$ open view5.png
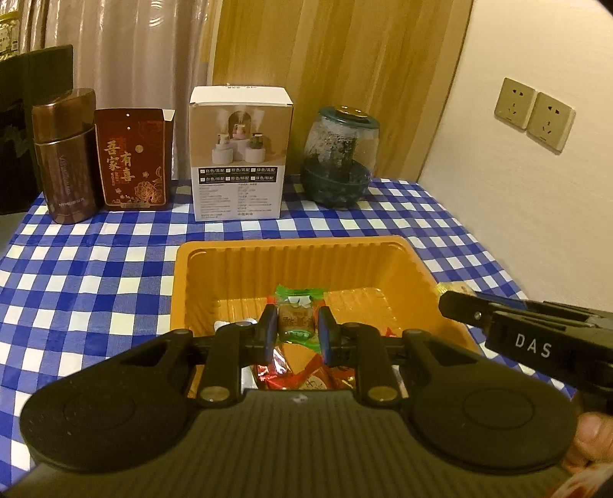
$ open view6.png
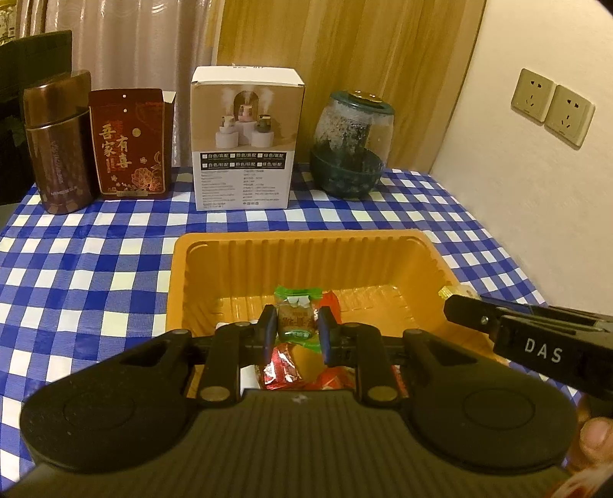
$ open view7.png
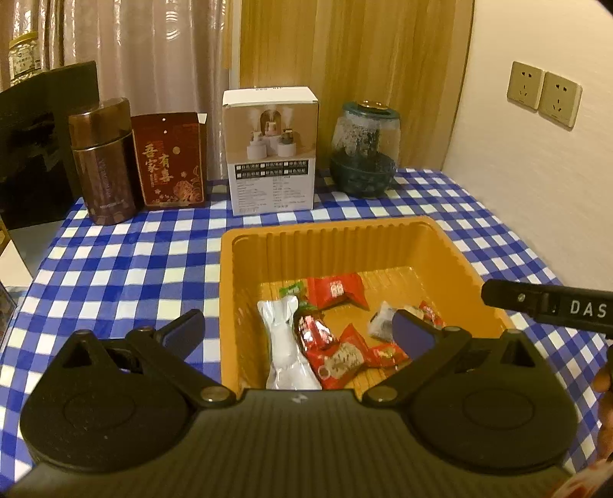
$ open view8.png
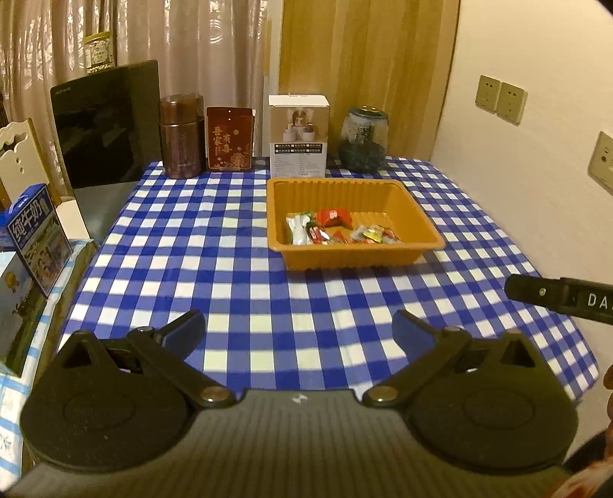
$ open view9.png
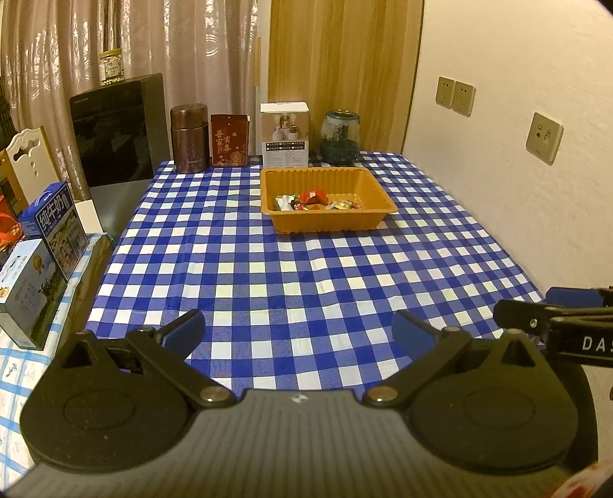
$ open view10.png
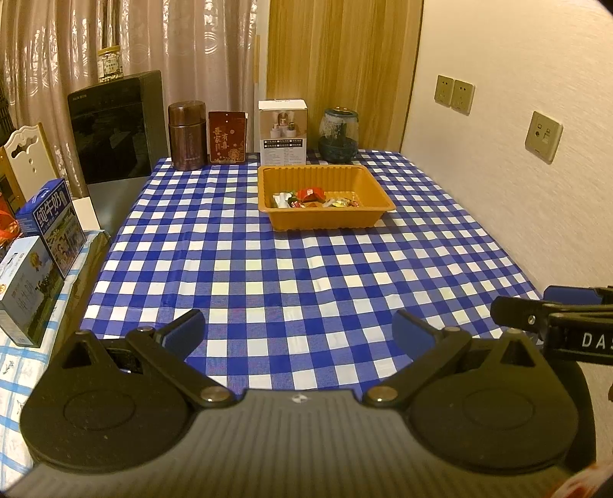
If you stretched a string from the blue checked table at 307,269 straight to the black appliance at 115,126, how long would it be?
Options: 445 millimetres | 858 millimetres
858 millimetres
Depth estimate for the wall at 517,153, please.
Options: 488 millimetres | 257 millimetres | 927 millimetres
488 millimetres
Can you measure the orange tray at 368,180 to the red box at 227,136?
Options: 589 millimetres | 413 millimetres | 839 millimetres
413 millimetres
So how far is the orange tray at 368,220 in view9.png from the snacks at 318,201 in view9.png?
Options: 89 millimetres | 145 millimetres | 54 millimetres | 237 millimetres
145 millimetres
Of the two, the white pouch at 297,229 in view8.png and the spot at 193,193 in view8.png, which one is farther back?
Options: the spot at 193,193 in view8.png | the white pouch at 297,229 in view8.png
the spot at 193,193 in view8.png
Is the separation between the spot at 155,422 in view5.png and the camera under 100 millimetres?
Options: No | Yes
Yes
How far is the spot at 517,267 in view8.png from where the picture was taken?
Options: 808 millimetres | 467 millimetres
467 millimetres
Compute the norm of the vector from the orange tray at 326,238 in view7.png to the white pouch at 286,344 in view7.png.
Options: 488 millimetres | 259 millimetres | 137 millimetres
137 millimetres
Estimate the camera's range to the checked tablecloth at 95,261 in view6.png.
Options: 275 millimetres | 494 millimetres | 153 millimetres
275 millimetres
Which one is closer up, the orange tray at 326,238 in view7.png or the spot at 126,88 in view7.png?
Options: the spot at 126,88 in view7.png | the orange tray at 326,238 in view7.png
the orange tray at 326,238 in view7.png
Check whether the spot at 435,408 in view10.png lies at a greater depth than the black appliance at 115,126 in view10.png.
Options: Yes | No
No
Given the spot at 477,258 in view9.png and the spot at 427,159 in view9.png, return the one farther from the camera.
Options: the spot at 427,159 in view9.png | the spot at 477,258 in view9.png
the spot at 427,159 in view9.png
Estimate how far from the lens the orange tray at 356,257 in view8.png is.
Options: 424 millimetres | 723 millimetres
424 millimetres
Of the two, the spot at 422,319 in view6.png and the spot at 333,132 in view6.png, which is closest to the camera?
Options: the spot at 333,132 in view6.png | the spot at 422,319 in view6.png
the spot at 422,319 in view6.png
